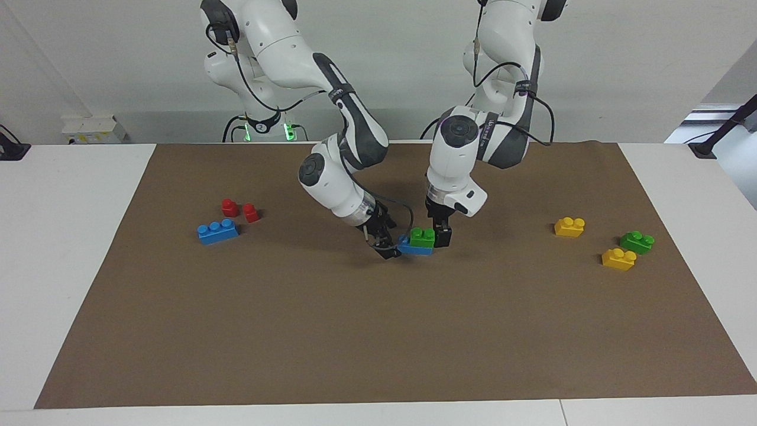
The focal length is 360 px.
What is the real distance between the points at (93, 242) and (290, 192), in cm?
54.6
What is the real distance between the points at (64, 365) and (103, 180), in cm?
56.1
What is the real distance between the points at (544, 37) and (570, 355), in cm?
139.8
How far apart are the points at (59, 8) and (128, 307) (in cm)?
132.7
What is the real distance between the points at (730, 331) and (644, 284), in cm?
20.2
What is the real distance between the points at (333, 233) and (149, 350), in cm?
51.3
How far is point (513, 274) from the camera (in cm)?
96.3
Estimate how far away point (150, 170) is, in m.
1.149
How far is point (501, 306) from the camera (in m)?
0.912
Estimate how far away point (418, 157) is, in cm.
121.1
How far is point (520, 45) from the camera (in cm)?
71.7
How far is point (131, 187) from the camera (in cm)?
110.8
